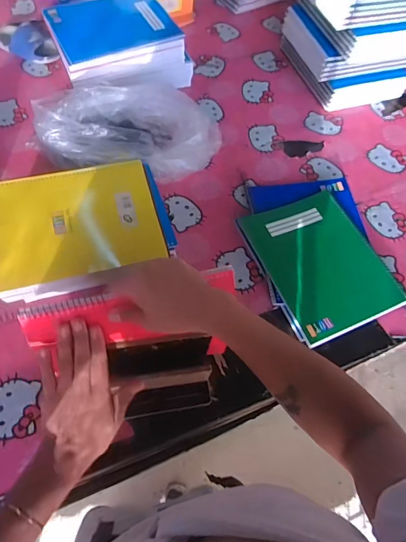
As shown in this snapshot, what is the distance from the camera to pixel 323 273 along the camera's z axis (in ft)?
2.397

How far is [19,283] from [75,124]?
0.345 metres

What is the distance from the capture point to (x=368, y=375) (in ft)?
5.577

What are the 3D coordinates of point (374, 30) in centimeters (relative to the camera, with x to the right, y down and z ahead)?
(35.0, -49.1, 82.6)

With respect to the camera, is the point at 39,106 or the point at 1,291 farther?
the point at 39,106

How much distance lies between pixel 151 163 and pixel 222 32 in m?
0.587

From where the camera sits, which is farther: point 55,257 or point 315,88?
point 315,88

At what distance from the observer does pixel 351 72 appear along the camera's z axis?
0.899 m

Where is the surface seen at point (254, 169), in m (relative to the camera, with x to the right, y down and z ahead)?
(0.106, -0.213, 0.852)

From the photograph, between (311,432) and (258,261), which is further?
(258,261)

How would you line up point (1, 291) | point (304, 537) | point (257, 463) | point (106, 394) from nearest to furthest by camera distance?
point (304, 537) < point (106, 394) < point (1, 291) < point (257, 463)

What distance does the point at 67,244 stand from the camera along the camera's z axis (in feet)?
2.058

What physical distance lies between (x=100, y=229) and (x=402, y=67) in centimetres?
79.1

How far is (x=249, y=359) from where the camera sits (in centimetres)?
43.7

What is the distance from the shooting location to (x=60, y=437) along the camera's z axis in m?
0.475

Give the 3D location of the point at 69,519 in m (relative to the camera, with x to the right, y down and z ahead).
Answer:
(-0.430, 0.799, 1.345)

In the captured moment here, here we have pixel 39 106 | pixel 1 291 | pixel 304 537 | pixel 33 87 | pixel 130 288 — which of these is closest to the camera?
pixel 304 537

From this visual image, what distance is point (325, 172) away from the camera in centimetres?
87.7

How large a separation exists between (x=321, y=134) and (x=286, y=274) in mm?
397

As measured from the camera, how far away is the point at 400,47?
885 mm

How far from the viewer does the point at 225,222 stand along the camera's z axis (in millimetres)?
781

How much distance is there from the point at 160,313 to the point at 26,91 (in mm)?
736

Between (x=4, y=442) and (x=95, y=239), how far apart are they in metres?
0.315
